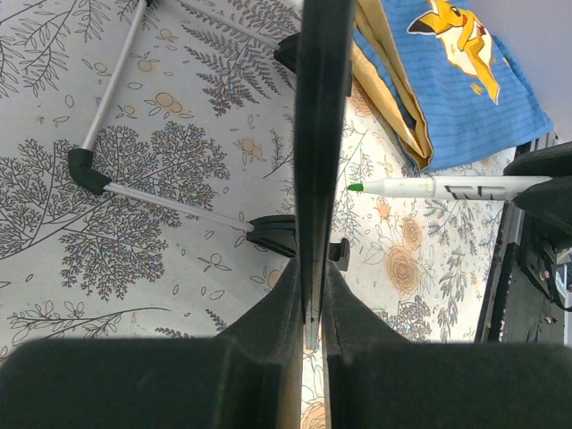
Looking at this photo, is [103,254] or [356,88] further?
[356,88]

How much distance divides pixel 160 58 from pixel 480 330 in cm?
35.7

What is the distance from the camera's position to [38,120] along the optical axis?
203 mm

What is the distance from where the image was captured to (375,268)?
0.302 metres

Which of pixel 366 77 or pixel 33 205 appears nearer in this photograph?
pixel 33 205

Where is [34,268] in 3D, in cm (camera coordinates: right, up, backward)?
(-11.2, -2.4, -18.1)

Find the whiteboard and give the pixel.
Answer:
(322,134)

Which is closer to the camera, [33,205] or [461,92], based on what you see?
[33,205]

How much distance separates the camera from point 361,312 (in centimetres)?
9.1

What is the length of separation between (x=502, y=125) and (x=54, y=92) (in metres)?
0.542

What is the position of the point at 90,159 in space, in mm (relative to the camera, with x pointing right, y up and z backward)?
(-100, 28, -207)

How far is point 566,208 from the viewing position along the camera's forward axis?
14.2cm

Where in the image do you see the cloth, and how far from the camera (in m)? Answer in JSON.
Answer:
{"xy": [475, 80], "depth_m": 0.532}

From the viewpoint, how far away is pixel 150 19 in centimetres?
26.1

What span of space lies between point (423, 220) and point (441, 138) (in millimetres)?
100

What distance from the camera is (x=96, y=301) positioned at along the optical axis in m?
0.190

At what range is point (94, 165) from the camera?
21.0 cm

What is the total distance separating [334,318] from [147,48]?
0.232 m

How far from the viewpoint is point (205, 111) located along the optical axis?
0.858 ft

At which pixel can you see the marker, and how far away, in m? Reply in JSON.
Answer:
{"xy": [440, 188], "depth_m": 0.152}
